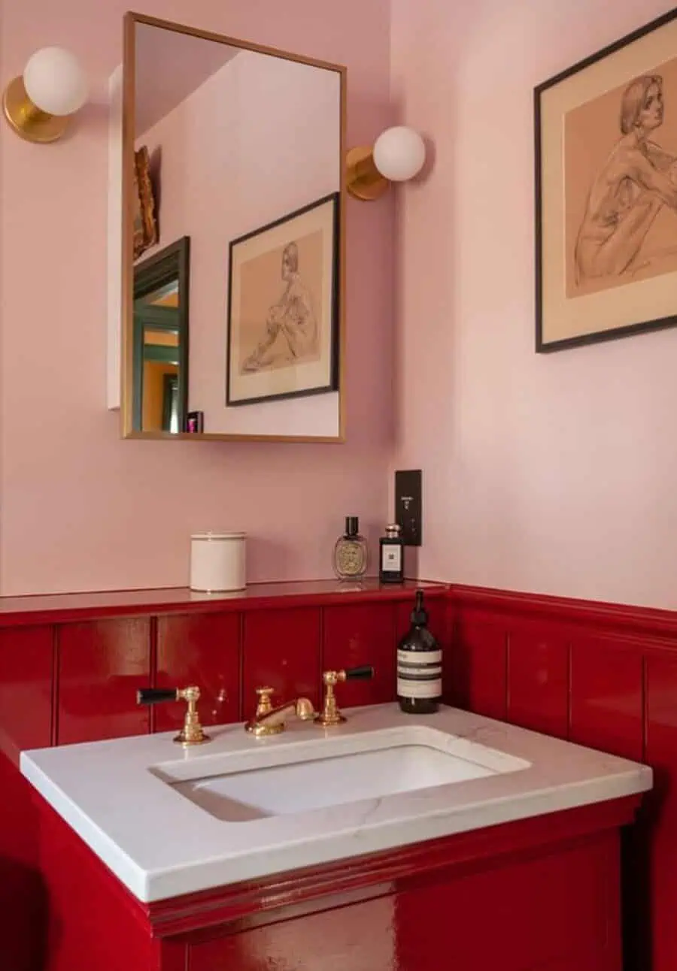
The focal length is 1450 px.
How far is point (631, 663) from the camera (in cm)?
228.1
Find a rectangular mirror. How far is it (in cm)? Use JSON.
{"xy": [232, 238], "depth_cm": 262.7}
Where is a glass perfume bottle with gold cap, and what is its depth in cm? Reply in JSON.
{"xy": [350, 552], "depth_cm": 273.7}
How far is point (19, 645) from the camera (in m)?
2.30
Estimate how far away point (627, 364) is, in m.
2.31
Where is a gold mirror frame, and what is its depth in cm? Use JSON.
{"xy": [129, 233], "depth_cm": 249.4}
